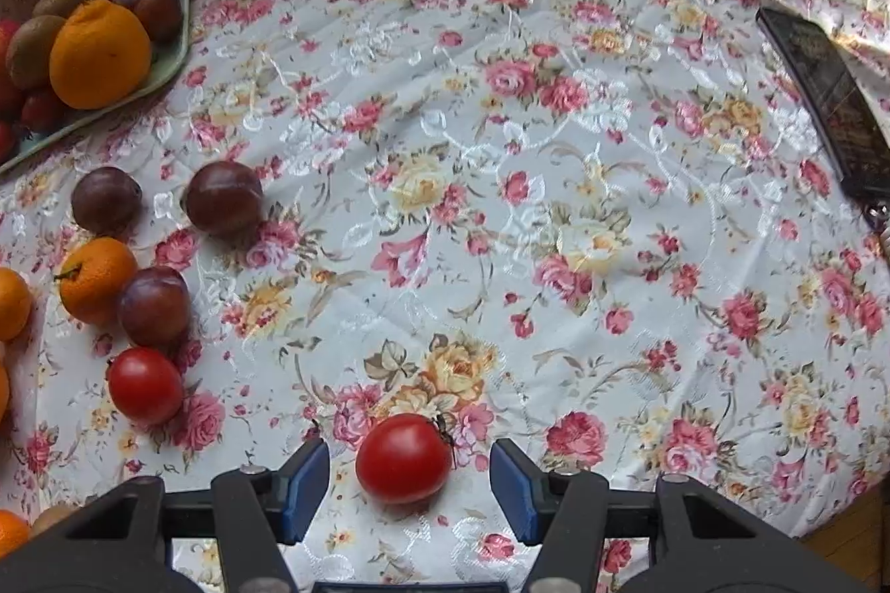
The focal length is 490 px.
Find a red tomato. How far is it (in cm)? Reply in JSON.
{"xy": [405, 456], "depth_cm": 16.9}
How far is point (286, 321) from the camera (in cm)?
20.7
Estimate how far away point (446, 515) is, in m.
0.181
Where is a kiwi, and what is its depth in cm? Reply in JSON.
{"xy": [32, 43], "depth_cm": 19.5}
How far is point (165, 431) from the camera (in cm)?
19.7
